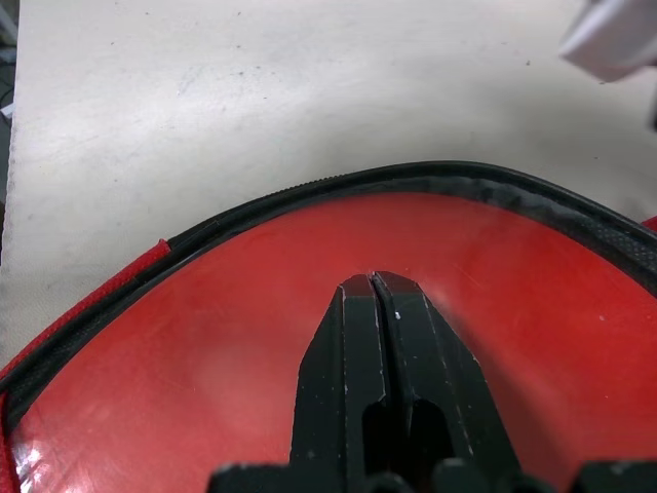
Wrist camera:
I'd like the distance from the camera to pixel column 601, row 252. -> About 11.2 cm.
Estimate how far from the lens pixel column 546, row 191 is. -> About 12.3 cm.
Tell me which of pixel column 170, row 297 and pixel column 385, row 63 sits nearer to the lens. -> Pixel column 170, row 297.
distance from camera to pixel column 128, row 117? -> About 17.4 cm.
